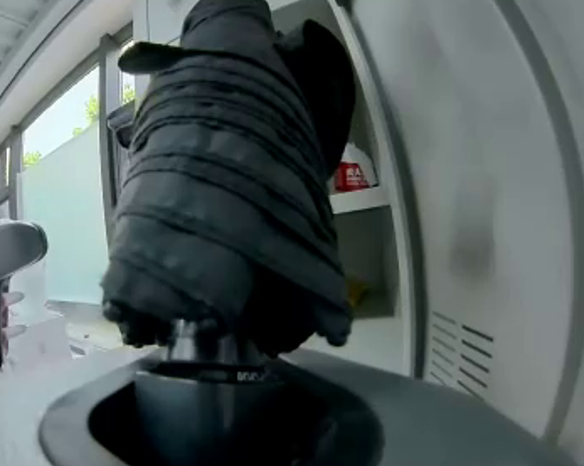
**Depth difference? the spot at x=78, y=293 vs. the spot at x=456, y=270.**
That's about 1207 millimetres.

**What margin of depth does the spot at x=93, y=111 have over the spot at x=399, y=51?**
1089 millimetres.

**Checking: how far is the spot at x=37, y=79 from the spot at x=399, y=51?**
Around 2456 millimetres.

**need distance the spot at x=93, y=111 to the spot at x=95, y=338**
It's about 1556 millimetres.

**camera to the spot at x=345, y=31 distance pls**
I'd say 209 millimetres.

